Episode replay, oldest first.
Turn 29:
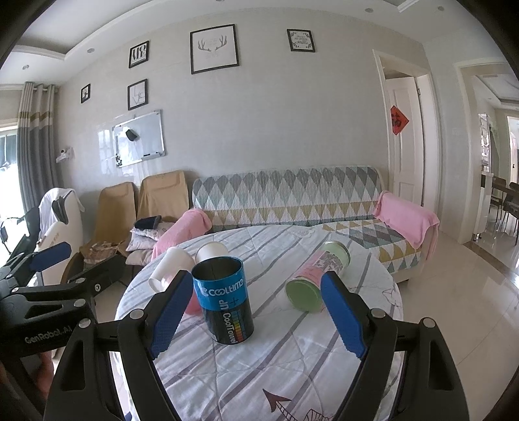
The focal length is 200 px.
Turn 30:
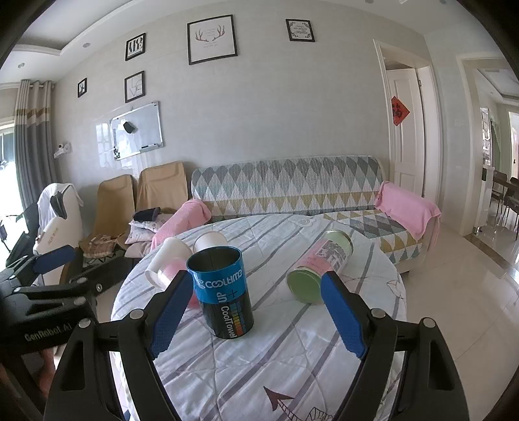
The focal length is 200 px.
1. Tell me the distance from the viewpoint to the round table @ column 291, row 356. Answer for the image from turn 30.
0.6 ft
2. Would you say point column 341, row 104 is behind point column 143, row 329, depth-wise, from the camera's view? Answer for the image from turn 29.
yes
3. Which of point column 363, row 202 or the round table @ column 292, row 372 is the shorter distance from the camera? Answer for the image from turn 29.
the round table @ column 292, row 372
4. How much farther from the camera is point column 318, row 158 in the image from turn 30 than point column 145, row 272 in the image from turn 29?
3.5 ft
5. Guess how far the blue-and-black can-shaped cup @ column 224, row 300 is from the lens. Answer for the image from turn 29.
0.7 ft
